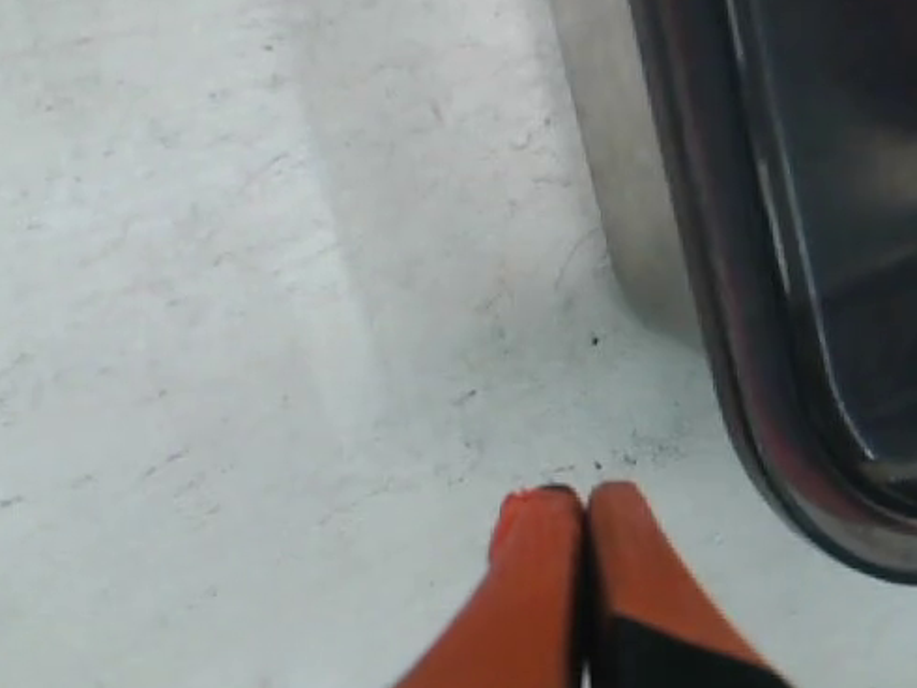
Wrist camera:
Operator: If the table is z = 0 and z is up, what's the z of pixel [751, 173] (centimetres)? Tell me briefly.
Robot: It's 7.1 centimeters up.
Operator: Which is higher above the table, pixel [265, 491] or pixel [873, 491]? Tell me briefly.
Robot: Pixel [873, 491] is higher.
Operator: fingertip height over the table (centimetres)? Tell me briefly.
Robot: The drop is 7.2 centimeters.
